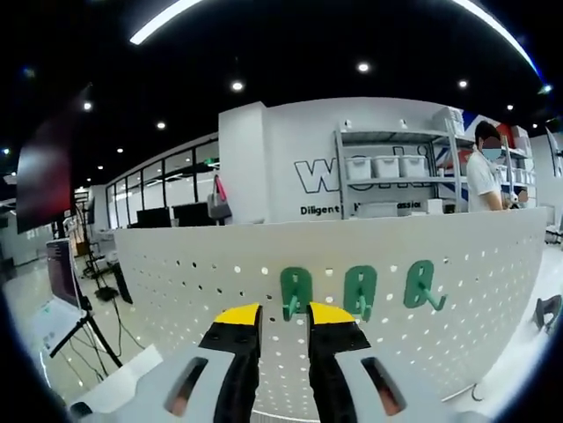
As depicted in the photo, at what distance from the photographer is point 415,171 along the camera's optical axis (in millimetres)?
1630

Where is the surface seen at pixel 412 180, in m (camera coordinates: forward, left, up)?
(1.641, -1.382, 0.406)

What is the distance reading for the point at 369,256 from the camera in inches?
4.86

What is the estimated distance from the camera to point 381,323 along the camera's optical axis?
127 mm

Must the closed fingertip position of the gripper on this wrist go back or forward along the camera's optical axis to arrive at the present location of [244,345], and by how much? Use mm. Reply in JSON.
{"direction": "back", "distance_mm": 66}

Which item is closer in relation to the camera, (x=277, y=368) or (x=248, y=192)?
(x=277, y=368)

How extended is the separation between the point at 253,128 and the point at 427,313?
2.65 metres

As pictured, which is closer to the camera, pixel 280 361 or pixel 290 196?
pixel 280 361

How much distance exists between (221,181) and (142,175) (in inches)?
132.80

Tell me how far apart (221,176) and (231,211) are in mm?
526

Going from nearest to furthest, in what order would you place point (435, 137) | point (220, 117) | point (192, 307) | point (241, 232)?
point (241, 232), point (192, 307), point (435, 137), point (220, 117)

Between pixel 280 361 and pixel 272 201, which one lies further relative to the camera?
pixel 272 201

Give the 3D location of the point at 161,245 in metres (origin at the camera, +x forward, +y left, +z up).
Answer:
(0.179, 0.142, -0.032)

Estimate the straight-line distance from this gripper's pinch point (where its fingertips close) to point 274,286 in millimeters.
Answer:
27

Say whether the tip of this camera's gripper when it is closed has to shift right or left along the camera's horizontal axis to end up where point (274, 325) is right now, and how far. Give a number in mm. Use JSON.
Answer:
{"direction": "left", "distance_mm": 21}

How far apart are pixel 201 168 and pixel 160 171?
4.611 feet

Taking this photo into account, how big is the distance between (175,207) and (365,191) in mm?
3529

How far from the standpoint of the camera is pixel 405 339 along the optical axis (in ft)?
0.40

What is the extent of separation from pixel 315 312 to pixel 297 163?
2.55 metres

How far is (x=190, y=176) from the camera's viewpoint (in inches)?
136.47

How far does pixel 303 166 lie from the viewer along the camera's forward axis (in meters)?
2.50

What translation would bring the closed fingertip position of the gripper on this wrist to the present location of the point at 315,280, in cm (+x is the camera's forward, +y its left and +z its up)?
(0.9, -1.3, 0.7)

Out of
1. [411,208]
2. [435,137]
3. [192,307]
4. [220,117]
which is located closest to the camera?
[192,307]

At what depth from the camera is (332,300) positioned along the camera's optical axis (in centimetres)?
13.6

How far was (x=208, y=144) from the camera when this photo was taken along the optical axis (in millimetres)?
3274

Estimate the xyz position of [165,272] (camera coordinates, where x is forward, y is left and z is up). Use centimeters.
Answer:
(18.5, 14.3, -6.6)

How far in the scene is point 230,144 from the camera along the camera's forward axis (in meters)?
2.45
